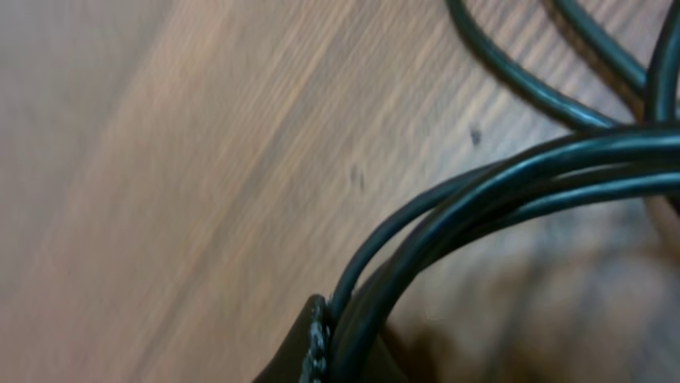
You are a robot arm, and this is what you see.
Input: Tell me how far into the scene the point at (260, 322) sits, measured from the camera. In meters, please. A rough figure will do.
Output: 0.12 m
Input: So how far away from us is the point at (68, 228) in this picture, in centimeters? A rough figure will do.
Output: 22 cm
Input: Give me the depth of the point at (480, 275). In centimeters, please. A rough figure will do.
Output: 8 cm
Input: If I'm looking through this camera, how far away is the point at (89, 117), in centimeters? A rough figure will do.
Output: 24 cm
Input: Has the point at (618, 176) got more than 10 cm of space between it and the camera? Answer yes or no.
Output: No
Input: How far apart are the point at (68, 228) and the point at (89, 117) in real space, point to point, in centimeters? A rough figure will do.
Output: 8 cm
